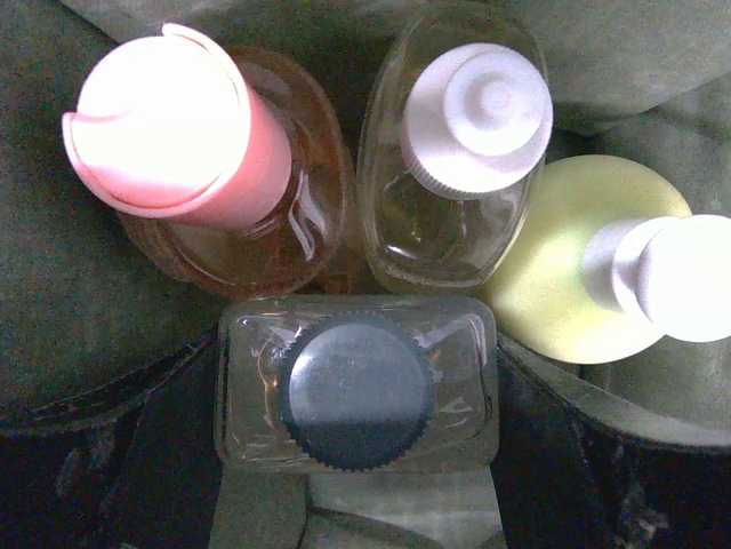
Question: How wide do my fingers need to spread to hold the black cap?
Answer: It's about 2.7 cm across.

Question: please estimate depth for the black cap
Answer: 7.8 cm.

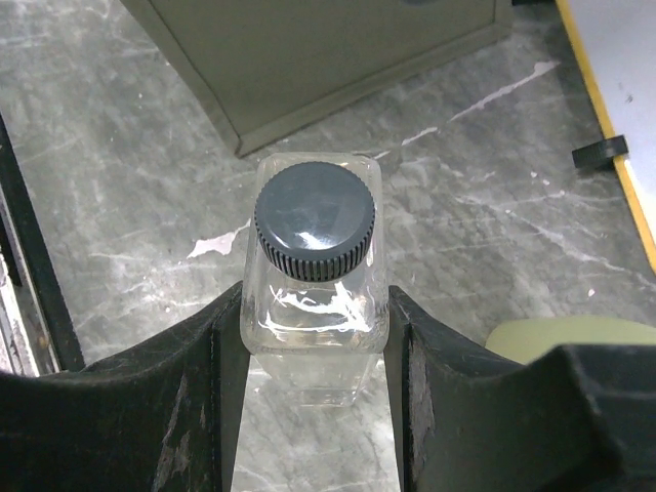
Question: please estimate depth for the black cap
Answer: 11.2 cm.

